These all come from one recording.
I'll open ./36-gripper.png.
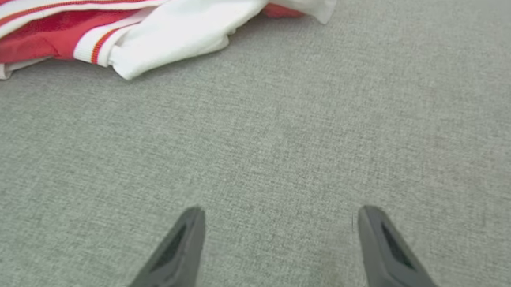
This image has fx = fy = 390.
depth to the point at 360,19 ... 25.1 centimetres
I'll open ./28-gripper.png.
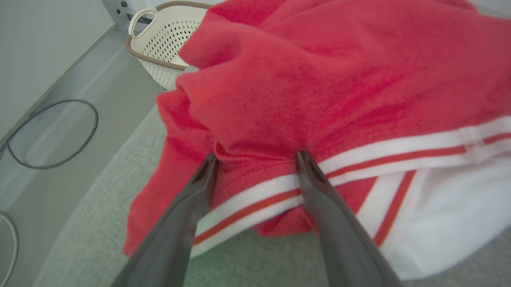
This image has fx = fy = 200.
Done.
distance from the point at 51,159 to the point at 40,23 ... 35.4 centimetres
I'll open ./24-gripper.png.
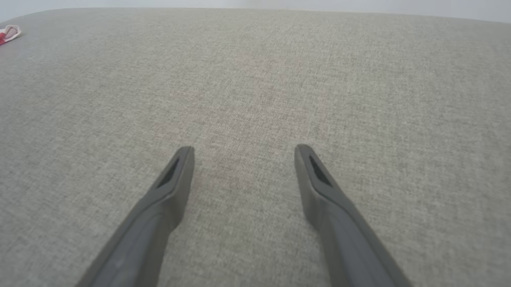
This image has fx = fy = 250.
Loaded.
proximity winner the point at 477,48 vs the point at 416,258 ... the point at 416,258
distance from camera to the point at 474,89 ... 12.3 centimetres
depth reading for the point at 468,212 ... 8.2 centimetres
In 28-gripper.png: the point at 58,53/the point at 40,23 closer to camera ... the point at 40,23
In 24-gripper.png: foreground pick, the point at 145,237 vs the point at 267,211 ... the point at 145,237
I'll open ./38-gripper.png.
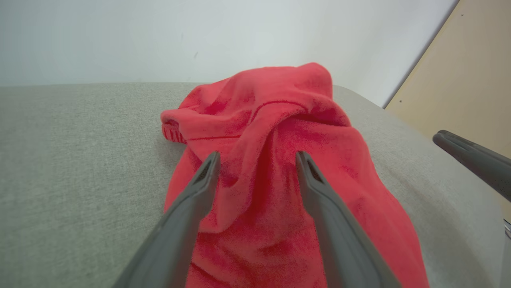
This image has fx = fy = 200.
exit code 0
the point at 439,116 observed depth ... 85.2 centimetres
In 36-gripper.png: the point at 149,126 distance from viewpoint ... 18.1 centimetres
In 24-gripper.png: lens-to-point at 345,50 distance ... 16.4 centimetres
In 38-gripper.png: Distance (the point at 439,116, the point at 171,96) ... 112.3 centimetres
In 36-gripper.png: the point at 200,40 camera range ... 20.7 centimetres
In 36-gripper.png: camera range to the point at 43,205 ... 15.5 centimetres
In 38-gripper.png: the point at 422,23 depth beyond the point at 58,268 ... 74.9 centimetres
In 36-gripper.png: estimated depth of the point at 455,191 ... 15.3 centimetres
